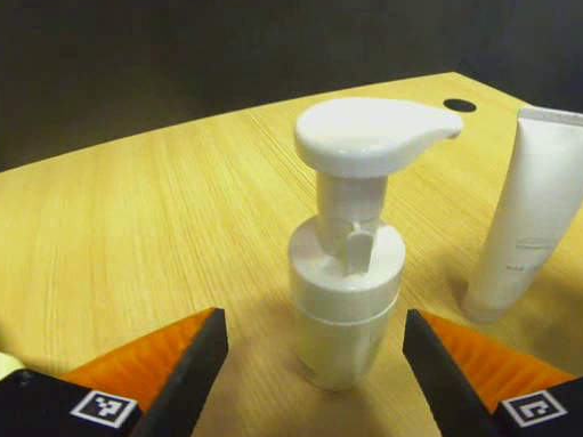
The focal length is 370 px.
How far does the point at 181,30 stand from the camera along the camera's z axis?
0.403 m

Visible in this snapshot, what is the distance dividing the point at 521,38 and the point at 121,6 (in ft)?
1.996

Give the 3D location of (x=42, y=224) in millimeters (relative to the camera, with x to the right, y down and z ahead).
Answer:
(-280, 18, 344)

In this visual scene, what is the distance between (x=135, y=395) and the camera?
88 millimetres

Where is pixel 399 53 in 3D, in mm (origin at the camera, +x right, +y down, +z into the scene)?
(182, -312, 534)

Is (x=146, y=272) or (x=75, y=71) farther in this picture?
(x=75, y=71)

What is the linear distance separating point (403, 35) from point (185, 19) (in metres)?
0.346

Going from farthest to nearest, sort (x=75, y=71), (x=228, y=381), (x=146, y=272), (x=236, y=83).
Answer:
(x=236, y=83)
(x=75, y=71)
(x=146, y=272)
(x=228, y=381)

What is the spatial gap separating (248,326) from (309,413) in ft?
0.277

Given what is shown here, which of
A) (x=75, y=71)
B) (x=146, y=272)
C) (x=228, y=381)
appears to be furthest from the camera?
(x=75, y=71)

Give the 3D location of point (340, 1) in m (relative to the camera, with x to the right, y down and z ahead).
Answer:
(0.069, -0.359, 0.445)

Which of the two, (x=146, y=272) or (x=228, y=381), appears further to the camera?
(x=146, y=272)

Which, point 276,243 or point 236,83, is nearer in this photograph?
point 276,243

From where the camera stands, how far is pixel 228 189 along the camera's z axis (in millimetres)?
383

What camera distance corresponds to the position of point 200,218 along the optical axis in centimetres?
34.8

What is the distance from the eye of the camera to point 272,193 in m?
0.375

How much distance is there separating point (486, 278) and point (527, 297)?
7.9 cm

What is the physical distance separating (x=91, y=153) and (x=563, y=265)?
23.10 inches

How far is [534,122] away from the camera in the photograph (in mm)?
135

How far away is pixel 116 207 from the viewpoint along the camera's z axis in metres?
0.365

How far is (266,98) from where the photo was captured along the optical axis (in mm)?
538

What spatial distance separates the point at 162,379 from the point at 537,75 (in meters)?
0.690

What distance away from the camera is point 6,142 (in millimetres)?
403
